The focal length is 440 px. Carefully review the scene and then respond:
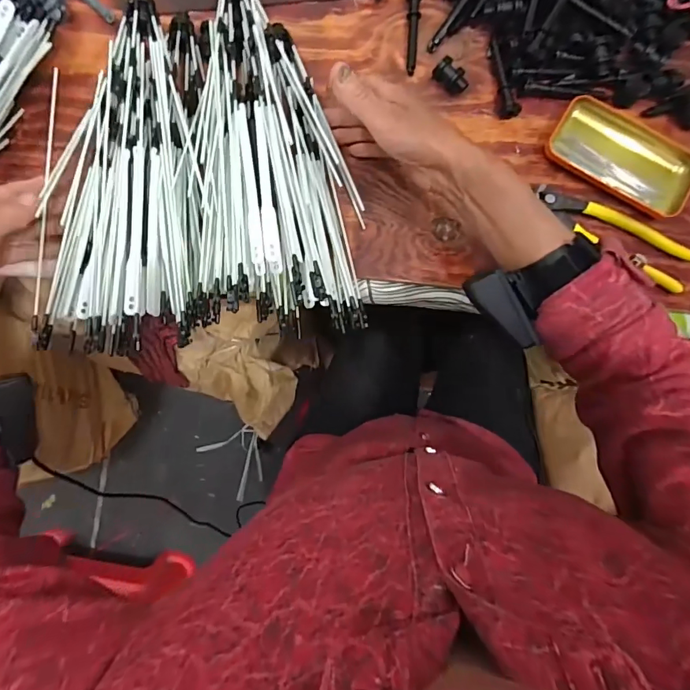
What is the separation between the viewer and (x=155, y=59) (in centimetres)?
34.8

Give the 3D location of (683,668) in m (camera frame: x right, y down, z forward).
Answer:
(0.129, 0.121, 0.199)

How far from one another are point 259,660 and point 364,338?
1.511ft

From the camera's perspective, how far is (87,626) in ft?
0.894

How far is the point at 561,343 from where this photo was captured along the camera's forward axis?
1.147ft

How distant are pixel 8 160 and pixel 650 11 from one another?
0.710 m

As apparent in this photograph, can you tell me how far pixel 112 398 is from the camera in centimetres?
111.8

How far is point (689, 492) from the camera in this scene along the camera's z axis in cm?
27.1

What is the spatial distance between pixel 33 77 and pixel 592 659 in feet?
1.991

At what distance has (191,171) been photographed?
394 mm

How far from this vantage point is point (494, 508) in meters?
0.276

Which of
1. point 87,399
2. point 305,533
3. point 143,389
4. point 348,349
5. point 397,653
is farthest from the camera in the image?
point 143,389

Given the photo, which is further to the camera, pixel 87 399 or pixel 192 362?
pixel 87 399

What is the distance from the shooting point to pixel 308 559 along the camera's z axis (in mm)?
255

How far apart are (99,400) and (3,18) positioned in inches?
36.20

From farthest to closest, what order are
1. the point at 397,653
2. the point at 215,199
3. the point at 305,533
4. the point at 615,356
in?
the point at 215,199 > the point at 615,356 > the point at 305,533 > the point at 397,653

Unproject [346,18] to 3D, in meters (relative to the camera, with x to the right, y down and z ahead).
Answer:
(0.001, -0.367, 0.439)

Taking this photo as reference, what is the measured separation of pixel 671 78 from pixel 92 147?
0.584 meters

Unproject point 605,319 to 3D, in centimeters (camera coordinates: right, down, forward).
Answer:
(18.5, -2.3, 32.7)

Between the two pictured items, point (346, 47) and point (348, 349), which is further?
point (348, 349)

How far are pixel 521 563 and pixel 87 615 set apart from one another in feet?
0.833

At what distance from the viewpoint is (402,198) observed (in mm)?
442
